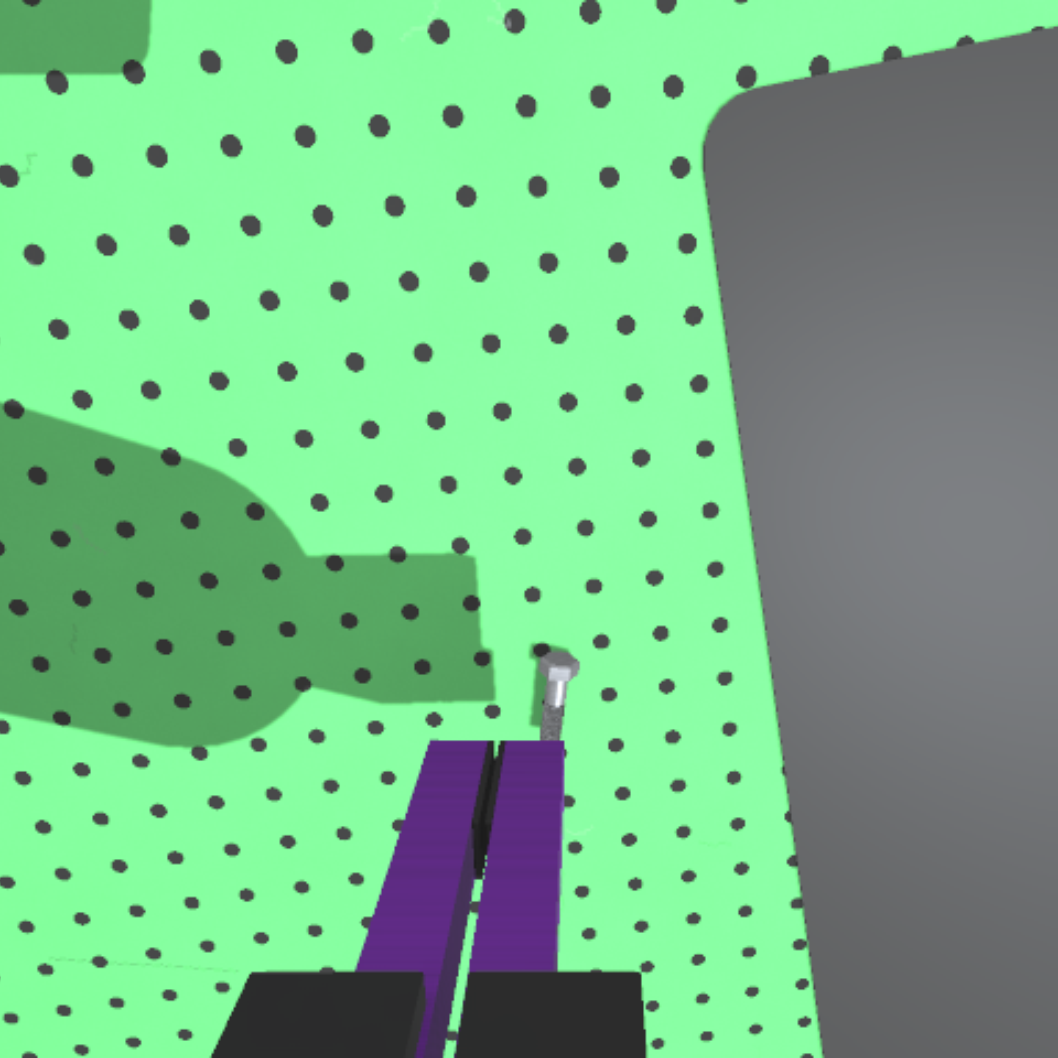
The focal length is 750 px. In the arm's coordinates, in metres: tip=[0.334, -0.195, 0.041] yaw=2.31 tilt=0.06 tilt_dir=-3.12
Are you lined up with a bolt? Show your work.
Bolt: pixel (556, 691)
Spot straight below the gripper: (506, 700)
Gap right in the picture ≈ 0.011 m
Gap up in the picture ≈ 0.006 m
Picture right, in the arm's axes = (cos(yaw), sin(yaw)) = (cos(2.31), sin(2.31)) = (-0.674, 0.739)
Picture up, in the arm's axes = (-sin(yaw), cos(yaw)) = (-0.739, -0.674)
Move = gap right · picture right + gap up · picture up = 0.011 · (-0.674, 0.739) + 0.006 · (-0.739, -0.674) = (-0.012, 0.004) m
Goal = tip + move = (0.334, -0.195) + (-0.012, 0.004) = (0.322, -0.191) m
Length of the move = √((-0.012)² + 0.004²) = 0.013 m
Lined up (within 0.02 m)? 0.013 < 0.02, so yes
